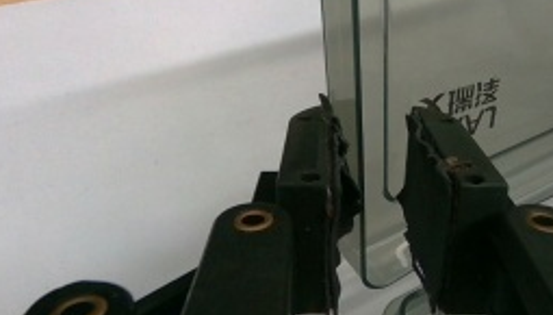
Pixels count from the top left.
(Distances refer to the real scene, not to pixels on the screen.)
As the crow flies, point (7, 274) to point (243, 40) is 13.0 centimetres.
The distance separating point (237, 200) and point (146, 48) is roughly 9.0 centimetres.
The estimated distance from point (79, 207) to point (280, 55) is 10.4 centimetres.
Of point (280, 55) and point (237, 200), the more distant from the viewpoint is point (280, 55).
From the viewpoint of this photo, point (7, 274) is 14.9 centimetres away.
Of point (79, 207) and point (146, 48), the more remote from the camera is point (146, 48).
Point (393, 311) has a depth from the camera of 10.2 centimetres.
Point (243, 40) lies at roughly 21.9 centimetres from the camera.
